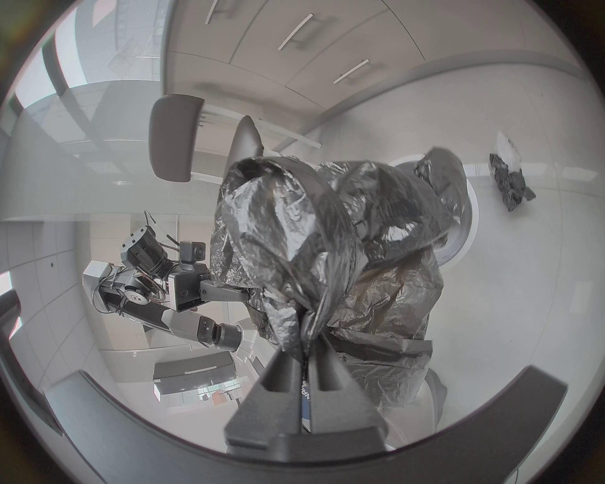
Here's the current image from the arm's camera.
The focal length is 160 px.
depth of the spot at pixel x=239, y=101
Give it in m. Round it. Answer in a sentence.
The spot at pixel x=239, y=101 sits about 0.54 m away.
What distance is the spot at pixel x=159, y=267 from the camera at (m)? Round it. Tell me briefly.
About 0.20 m.
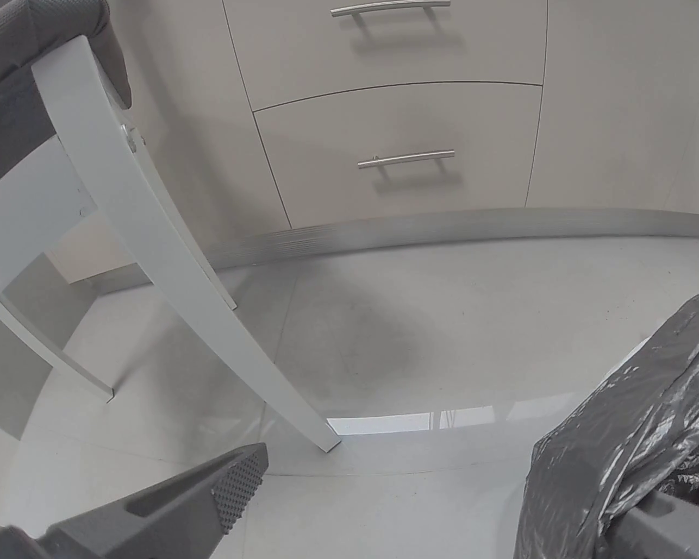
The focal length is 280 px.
depth of the spot at pixel x=230, y=120
Give it in m. Round it. Answer in a sentence.
The spot at pixel x=230, y=120 sits about 0.42 m away.
What distance is the spot at pixel x=478, y=193 from the camera at (m)? Round it. Tell me briefly.
About 0.47 m.
